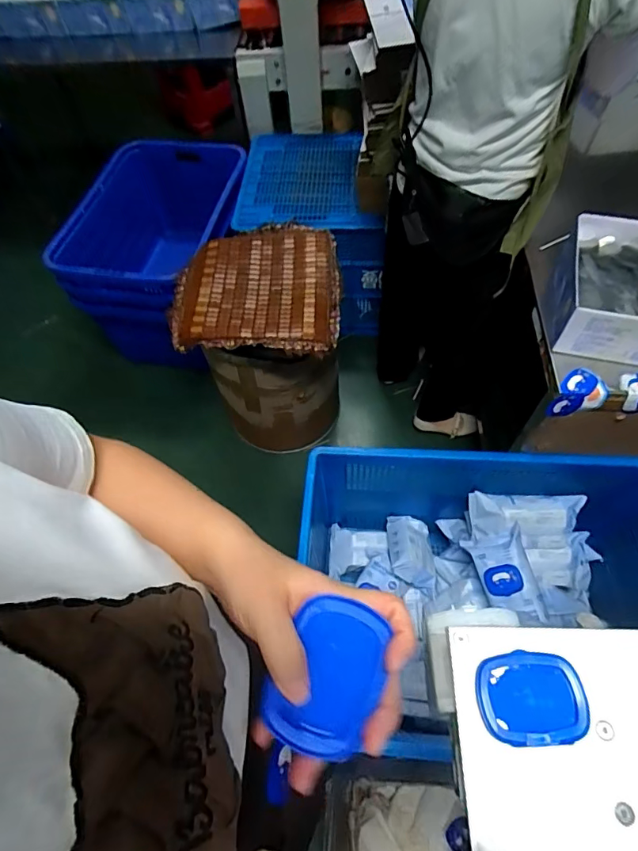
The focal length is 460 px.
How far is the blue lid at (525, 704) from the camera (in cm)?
36.5
